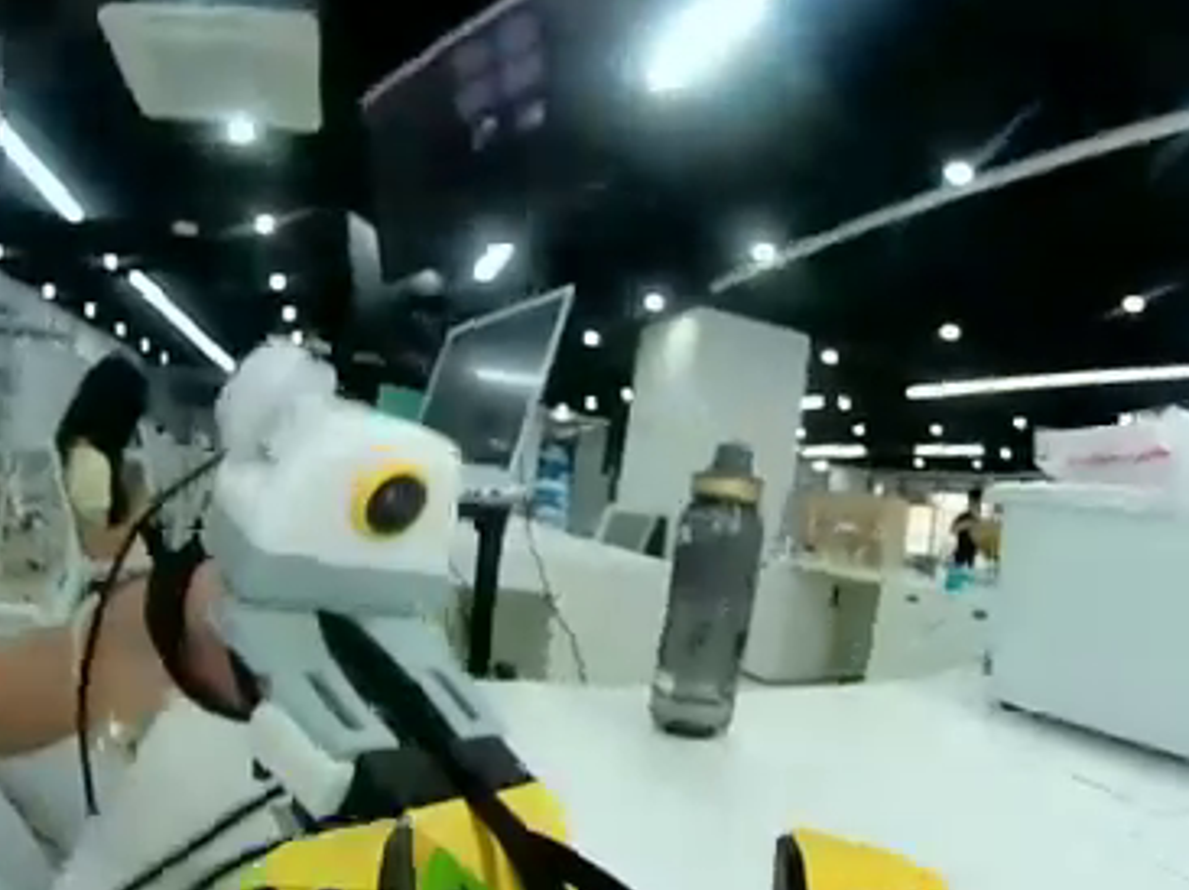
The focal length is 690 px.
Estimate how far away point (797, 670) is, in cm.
396.7
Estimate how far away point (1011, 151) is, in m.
2.67
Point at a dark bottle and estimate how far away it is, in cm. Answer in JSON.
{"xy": [706, 592], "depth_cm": 54.7}
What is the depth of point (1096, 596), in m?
0.61
